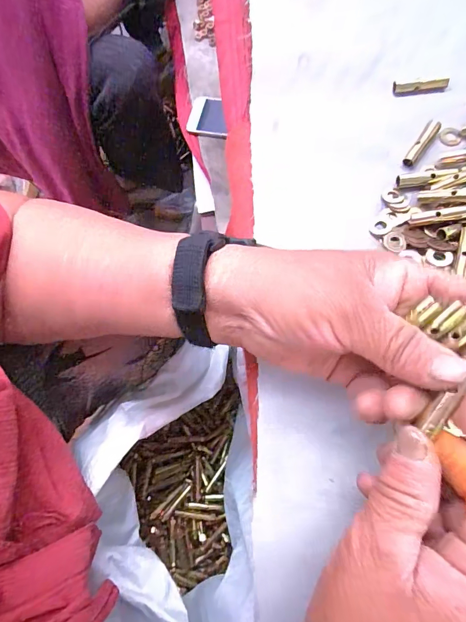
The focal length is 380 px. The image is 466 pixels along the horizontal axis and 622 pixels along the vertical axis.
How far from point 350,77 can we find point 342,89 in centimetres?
1.4

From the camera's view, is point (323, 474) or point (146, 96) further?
point (146, 96)

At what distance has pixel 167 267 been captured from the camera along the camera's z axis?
0.716 feet

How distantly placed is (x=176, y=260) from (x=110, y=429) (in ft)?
0.687

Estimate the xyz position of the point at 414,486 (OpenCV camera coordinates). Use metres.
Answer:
(0.074, 0.072, 0.155)

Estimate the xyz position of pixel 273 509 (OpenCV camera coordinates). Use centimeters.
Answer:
(2.5, 12.3, 23.5)

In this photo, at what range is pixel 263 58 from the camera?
32.9cm

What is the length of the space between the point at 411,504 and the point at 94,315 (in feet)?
0.673

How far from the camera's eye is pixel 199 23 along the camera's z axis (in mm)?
661

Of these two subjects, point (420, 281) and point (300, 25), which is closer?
point (420, 281)

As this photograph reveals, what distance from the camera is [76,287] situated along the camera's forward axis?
248 millimetres

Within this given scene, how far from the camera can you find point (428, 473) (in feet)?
0.508

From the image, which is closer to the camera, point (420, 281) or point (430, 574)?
point (430, 574)

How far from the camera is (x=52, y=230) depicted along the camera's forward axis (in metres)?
0.266

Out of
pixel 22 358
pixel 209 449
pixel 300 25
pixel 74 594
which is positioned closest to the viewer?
pixel 74 594

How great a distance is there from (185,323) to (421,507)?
14.7cm

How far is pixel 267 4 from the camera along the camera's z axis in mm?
353

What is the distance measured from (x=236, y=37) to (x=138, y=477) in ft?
1.800

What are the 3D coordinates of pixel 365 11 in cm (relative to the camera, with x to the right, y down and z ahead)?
(12.2, -27.4, 34.7)

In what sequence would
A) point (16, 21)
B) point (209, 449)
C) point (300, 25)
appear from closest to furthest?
1. point (300, 25)
2. point (209, 449)
3. point (16, 21)

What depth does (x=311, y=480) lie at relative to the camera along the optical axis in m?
0.237

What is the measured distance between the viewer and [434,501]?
0.497 feet

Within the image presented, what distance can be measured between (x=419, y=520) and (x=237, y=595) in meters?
0.217
